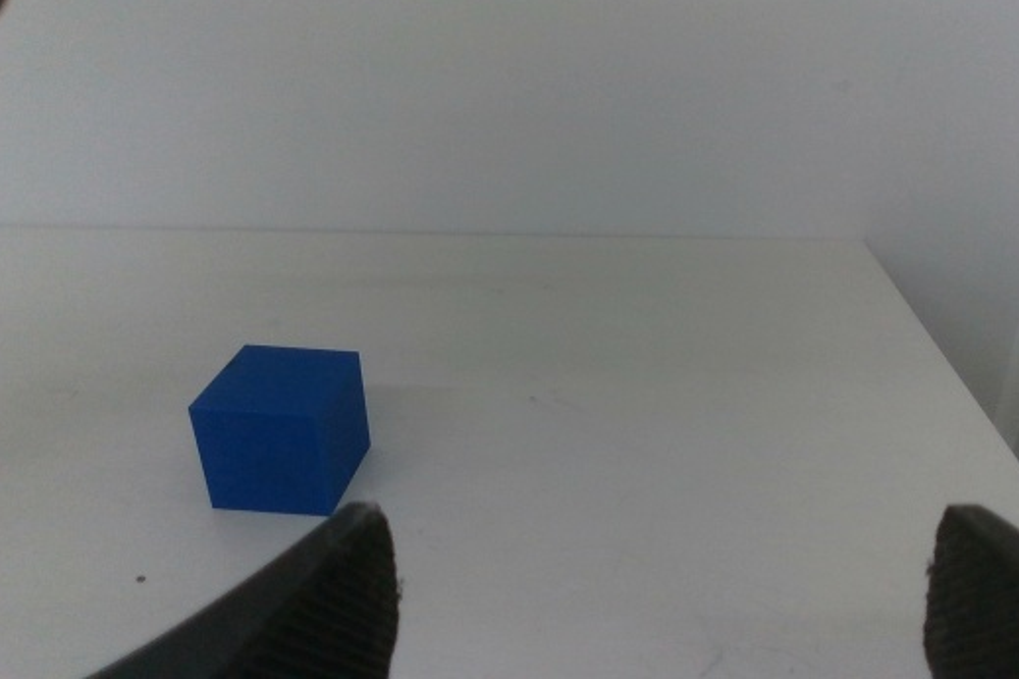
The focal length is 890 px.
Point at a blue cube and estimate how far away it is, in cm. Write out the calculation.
Location: (281, 428)
Endpoints: (194, 424), (368, 435)
Span in the image = √((368 − 194)² + (435 − 424)²) = 174 px
Physical span ≈ 7.4 cm
Depth = focal length × physical span ÷ span in the image = 890 × 7.4 ÷ 174 = 37.9 cm
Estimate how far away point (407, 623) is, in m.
0.319
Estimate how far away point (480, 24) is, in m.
0.580
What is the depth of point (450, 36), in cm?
58.3
